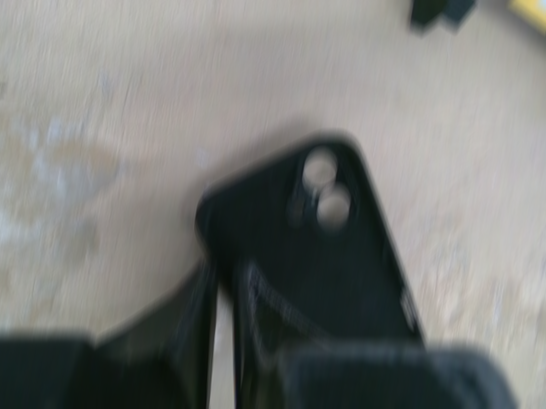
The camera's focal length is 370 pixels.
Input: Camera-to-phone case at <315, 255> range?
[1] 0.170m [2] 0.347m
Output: [1] 0.170m
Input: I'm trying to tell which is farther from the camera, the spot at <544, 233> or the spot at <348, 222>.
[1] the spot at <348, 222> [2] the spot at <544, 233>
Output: [2] the spot at <544, 233>
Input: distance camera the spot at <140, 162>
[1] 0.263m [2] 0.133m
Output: [2] 0.133m
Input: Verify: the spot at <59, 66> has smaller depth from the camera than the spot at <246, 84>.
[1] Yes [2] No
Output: [1] Yes
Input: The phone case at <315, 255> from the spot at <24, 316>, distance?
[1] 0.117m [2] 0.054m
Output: [1] 0.117m
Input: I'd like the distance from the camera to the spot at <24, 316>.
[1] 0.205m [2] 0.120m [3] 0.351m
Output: [2] 0.120m
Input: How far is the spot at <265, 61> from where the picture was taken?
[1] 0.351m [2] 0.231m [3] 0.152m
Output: [3] 0.152m
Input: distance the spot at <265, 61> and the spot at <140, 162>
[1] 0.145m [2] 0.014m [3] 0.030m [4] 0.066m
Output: [4] 0.066m
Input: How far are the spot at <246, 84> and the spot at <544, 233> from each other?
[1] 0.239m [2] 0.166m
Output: [1] 0.239m
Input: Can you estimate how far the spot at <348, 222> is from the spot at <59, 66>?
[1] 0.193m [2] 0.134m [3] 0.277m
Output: [2] 0.134m
